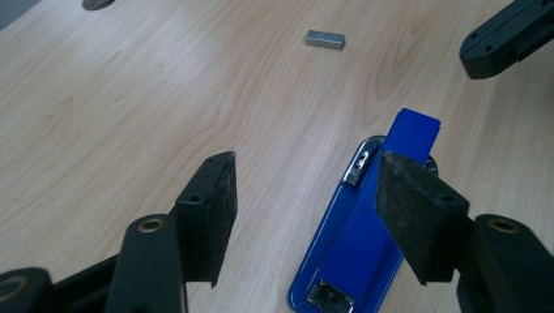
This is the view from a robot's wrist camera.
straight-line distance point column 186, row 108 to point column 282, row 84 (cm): 9.2
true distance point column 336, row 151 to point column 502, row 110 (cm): 13.3
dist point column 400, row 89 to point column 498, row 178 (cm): 9.8
